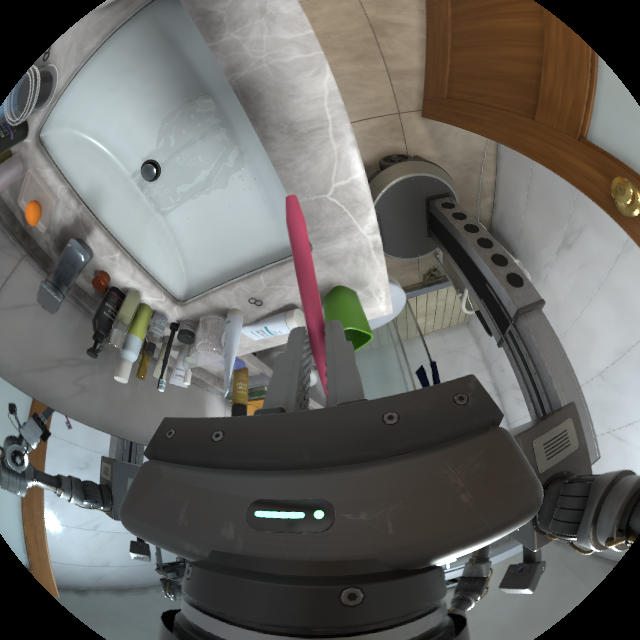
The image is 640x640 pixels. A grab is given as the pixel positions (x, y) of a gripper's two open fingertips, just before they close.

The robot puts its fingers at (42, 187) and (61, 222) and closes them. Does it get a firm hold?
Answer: No

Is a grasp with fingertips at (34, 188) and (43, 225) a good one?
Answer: Yes

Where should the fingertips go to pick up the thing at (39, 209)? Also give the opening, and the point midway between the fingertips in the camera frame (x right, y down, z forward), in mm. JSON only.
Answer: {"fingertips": [[34, 193], [45, 220]], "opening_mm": 59, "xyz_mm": [-472, -190, 139]}

